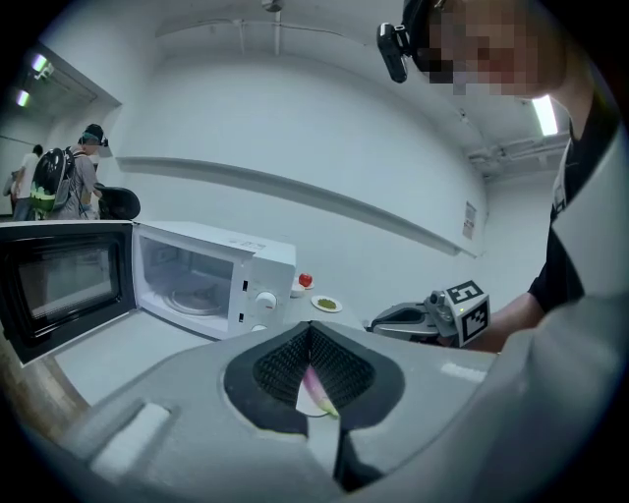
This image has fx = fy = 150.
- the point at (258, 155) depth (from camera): 112.2 cm.
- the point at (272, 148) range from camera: 113.1 cm.
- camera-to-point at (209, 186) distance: 119.1 cm.
